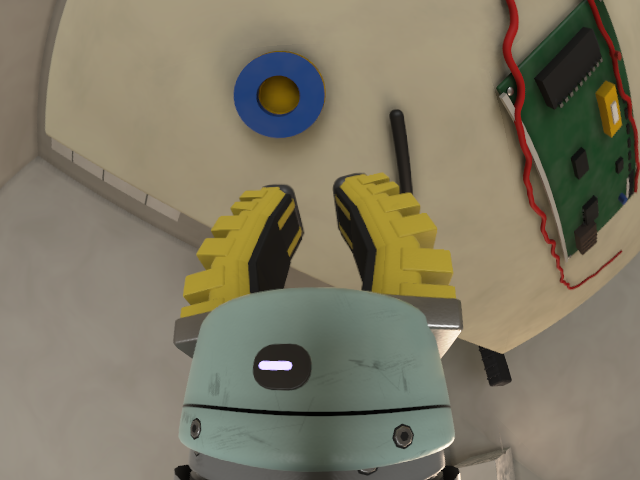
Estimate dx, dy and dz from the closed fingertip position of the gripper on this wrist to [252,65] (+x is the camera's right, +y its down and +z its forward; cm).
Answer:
(-6.9, -17.1, 9.2)

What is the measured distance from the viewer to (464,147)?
295mm

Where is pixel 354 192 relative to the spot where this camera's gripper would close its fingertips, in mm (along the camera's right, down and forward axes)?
(15, -9, -17)

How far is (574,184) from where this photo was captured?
299 mm

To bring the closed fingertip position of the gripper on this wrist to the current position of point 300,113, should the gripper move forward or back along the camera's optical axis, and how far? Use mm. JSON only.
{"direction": "forward", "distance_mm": 132}

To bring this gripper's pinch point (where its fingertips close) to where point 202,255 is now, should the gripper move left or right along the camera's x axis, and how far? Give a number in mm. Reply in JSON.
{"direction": "left", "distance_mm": 42}

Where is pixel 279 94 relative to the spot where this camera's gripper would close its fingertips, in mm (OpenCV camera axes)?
(-45, -154, 129)

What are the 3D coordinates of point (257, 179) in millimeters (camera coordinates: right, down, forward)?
(-88, -85, 338)

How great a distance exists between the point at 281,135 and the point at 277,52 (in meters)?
0.097

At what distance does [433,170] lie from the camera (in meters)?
0.324

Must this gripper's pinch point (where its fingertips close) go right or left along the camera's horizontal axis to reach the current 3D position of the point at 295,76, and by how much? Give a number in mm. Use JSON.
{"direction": "left", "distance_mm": 24}

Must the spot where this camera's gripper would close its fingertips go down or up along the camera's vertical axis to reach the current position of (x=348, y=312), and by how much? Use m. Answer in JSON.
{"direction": "down", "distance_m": 0.023}

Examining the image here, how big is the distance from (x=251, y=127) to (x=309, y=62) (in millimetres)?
98

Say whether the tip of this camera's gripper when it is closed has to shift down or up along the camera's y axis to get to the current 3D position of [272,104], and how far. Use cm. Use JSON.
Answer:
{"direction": "up", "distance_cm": 14.6}

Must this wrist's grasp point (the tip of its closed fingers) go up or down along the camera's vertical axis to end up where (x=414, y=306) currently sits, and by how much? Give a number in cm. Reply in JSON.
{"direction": "down", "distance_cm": 2.6}

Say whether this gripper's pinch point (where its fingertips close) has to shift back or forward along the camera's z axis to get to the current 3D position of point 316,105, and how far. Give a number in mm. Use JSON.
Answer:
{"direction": "forward", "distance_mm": 126}

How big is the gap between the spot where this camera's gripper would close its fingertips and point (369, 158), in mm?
232

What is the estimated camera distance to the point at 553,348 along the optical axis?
4.388 feet

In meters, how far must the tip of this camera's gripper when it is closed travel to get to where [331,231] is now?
0.289

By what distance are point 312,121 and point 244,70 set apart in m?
0.096
